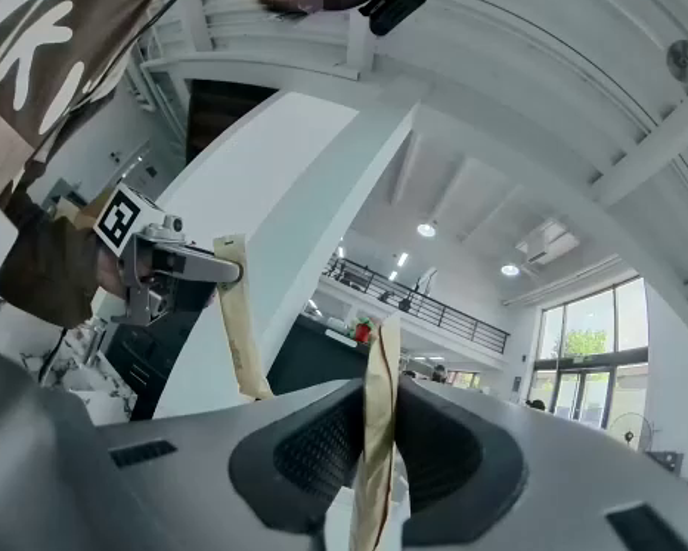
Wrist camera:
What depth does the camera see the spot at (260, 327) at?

66.1 cm

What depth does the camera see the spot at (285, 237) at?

74.7 cm

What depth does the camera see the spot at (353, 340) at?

84.0 cm

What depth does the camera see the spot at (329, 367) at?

85.0 cm

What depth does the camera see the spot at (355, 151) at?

88.7 cm

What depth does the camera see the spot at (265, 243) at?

74.1 cm

